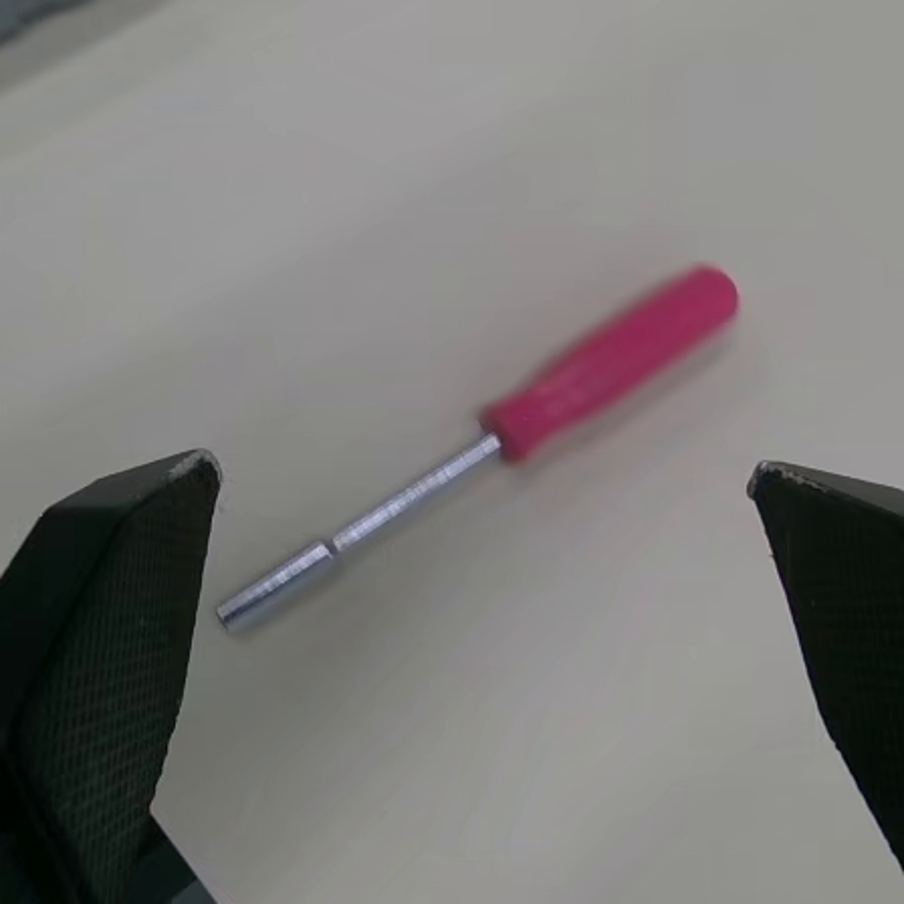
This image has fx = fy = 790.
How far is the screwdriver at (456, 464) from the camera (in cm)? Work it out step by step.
Physical size ≈ 17.1 cm
Edge pixels: (221, 622), (731, 282)
Size in the image = √((731 - 221)² + (622 - 282)²) = 613 px
Depth = focal length · physical size / size in the image = 790 · 17.1 / 613 = 22.0 cm
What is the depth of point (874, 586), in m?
0.08
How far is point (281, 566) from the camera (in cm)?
20.4
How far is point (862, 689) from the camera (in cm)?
7.9
